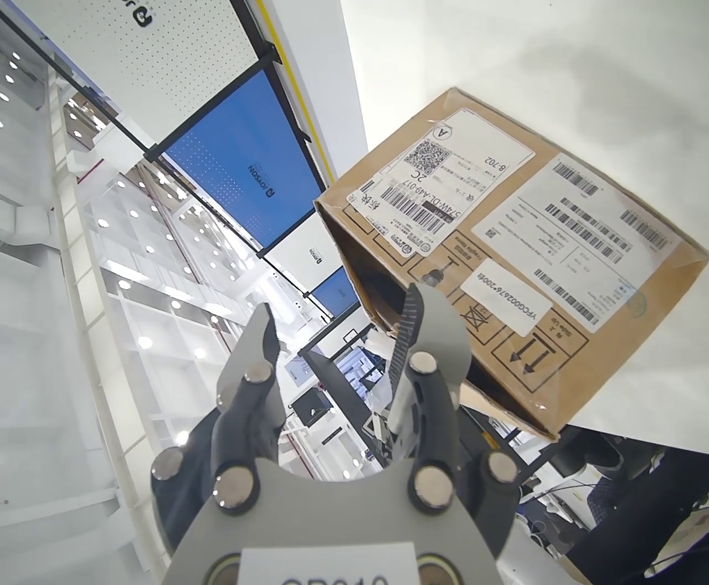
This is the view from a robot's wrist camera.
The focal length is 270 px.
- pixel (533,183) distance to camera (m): 0.19
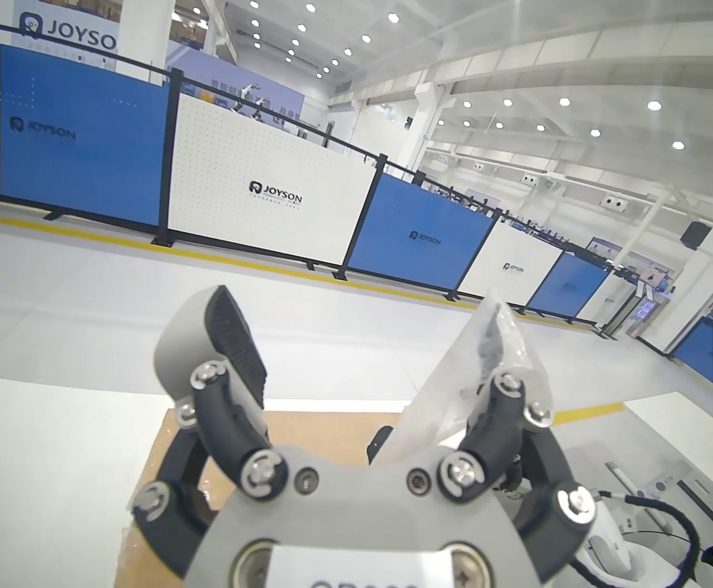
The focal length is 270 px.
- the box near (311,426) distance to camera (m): 0.32
